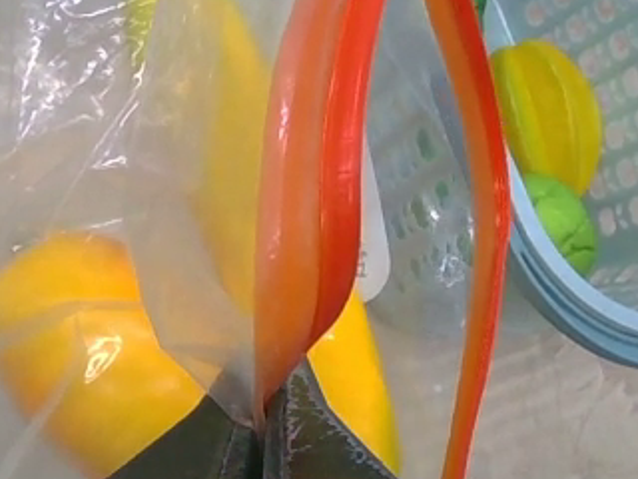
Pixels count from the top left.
> Less than 20 inches from the camera: is that where the spot at pixel <118, 102> is? Reply YES or NO.
YES
> Could you tell me how far apart the spot at pixel <8, 100> and the spot at pixel <4, 190> really are, in inches?
1.7 inches
> Tell me how far into the scene the spot at pixel <8, 100> sits, measured from the camera. (Unit: inches)
14.1 inches
> What's the 3D distance the spot at pixel <54, 344> to the spot at pixel <573, 348>, in inches?
12.1 inches
> What's the camera depth reading for the spot at pixel <573, 348>, in inches?
17.7 inches
